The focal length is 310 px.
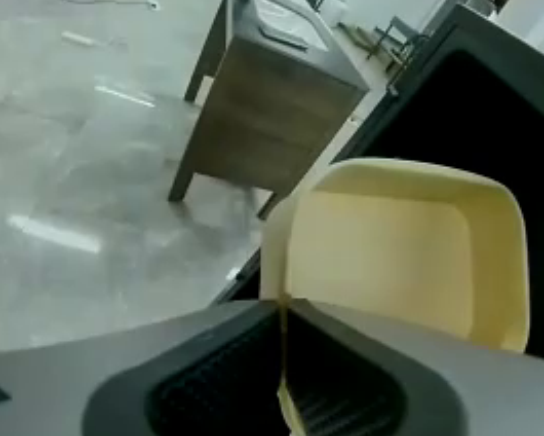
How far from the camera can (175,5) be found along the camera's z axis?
8.229 feet

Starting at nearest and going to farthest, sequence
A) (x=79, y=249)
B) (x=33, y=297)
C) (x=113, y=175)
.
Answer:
(x=33, y=297) → (x=79, y=249) → (x=113, y=175)

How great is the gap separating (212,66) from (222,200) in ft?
2.45

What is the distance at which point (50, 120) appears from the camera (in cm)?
117.9

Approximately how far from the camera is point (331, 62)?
3.020 ft

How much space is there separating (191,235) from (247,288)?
720 millimetres

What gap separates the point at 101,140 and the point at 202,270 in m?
0.73

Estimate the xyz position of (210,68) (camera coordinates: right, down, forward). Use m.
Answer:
(-0.346, -0.796, 1.544)

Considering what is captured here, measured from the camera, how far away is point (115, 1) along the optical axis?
2063mm

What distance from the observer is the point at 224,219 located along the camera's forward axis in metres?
1.35

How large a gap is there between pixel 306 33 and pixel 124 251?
1.03m

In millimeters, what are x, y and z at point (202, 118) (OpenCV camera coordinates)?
(-224, -308, 935)

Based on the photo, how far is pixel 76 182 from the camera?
1.10 meters

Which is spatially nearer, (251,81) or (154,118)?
(251,81)

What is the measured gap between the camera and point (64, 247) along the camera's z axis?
0.96m

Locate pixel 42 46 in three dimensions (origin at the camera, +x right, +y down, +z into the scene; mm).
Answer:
(-1348, -913, 1386)

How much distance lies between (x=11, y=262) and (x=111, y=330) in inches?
15.04

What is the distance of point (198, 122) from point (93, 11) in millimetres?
1846

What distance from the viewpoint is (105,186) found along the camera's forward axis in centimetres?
115.8

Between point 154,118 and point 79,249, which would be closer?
point 79,249

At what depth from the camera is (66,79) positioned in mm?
1355

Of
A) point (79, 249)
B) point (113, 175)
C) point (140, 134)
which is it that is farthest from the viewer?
point (140, 134)

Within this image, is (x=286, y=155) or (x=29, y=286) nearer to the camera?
(x=29, y=286)
